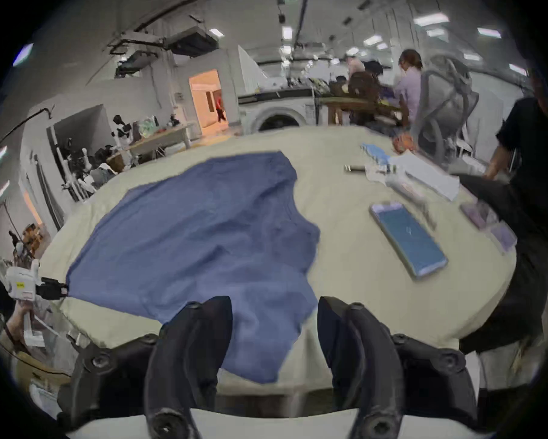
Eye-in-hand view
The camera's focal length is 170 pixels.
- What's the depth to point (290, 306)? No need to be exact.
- 14cm
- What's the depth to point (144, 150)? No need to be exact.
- 115cm
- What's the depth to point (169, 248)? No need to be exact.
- 26cm
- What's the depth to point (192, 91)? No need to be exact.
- 450cm
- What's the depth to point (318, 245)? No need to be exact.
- 23cm
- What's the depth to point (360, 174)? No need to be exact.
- 37cm
